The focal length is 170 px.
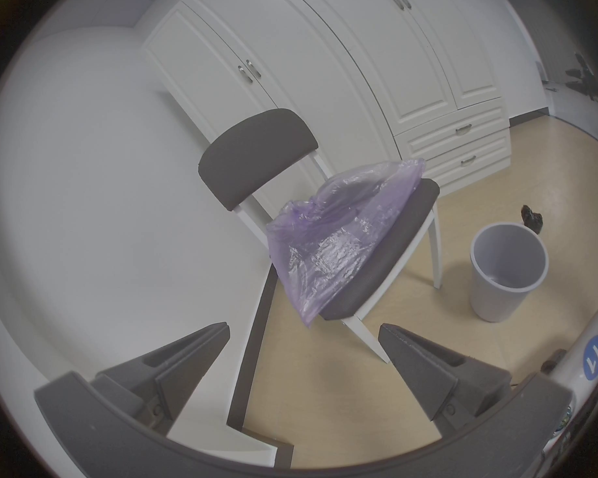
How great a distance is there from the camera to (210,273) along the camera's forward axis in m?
0.750

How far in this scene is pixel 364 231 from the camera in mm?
263

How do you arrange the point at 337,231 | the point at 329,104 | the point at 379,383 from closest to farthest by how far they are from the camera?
the point at 337,231 → the point at 379,383 → the point at 329,104

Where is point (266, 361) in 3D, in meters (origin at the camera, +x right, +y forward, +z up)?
(-0.159, 0.700, -0.597)

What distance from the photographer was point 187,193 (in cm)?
79.6

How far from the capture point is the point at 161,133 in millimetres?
722

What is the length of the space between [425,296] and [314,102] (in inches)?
36.24

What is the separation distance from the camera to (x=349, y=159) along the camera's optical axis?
761mm

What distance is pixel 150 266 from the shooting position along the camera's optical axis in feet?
1.699

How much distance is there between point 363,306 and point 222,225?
0.898 meters

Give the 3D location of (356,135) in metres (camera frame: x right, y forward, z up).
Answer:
(0.265, 0.685, 0.484)

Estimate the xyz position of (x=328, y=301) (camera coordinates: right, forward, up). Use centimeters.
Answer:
(4.3, 24.0, -9.4)

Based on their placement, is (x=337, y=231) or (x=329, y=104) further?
(x=329, y=104)

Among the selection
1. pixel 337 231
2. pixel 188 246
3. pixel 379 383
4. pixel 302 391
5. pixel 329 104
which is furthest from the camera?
pixel 188 246

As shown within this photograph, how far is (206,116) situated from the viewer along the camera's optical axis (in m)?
0.683

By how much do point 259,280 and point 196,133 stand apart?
3.728ft

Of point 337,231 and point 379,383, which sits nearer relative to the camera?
point 337,231

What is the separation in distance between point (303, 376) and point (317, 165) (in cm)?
82.7

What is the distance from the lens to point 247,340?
75.1 cm

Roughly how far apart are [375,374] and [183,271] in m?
0.839

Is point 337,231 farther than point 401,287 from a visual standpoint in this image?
No

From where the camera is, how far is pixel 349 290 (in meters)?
0.239

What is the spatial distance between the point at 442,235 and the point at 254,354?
1.092 meters
